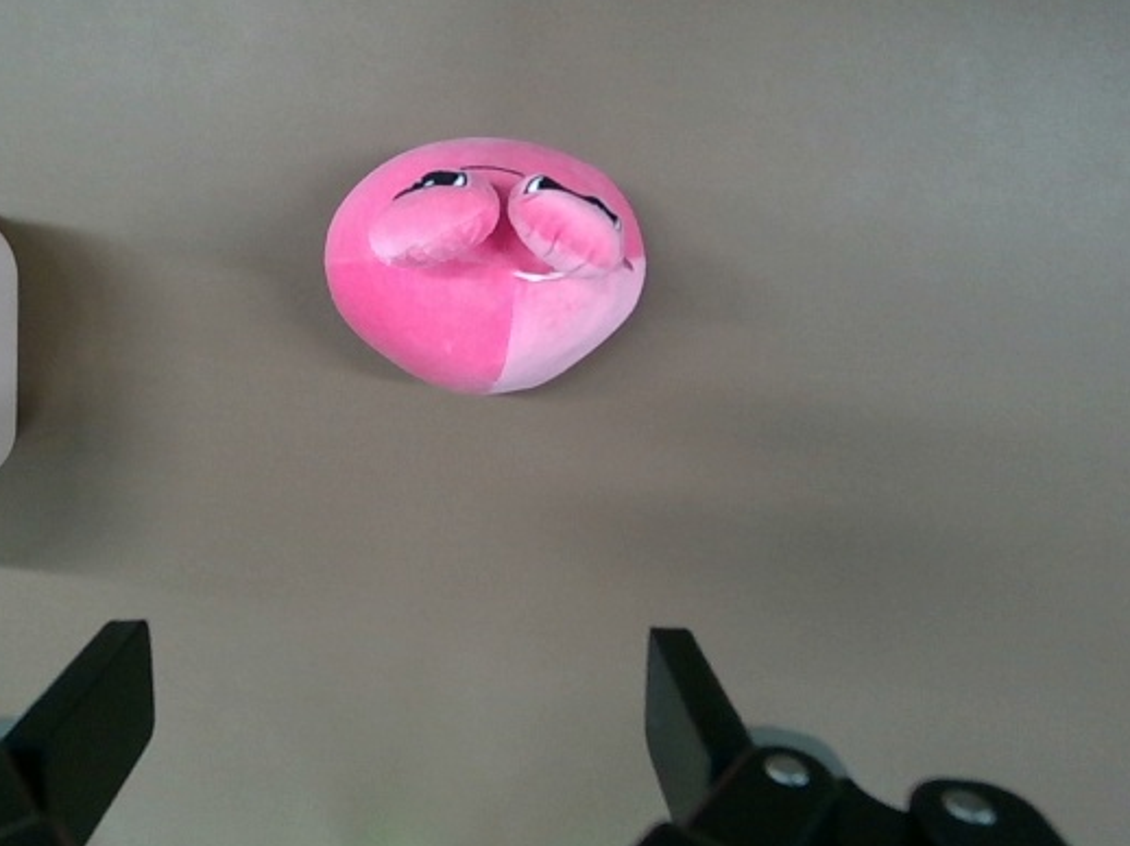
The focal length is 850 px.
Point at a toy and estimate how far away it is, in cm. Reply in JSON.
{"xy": [485, 256], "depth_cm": 41.8}
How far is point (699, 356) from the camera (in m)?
0.57
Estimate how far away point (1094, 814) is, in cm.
62.7
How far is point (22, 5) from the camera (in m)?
0.54
